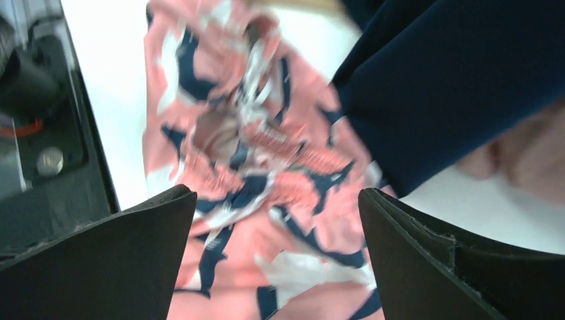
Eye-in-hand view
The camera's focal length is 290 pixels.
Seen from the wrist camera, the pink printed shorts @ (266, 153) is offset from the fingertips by 0.4 inches to the left.
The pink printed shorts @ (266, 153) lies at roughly 10.4 inches from the camera.
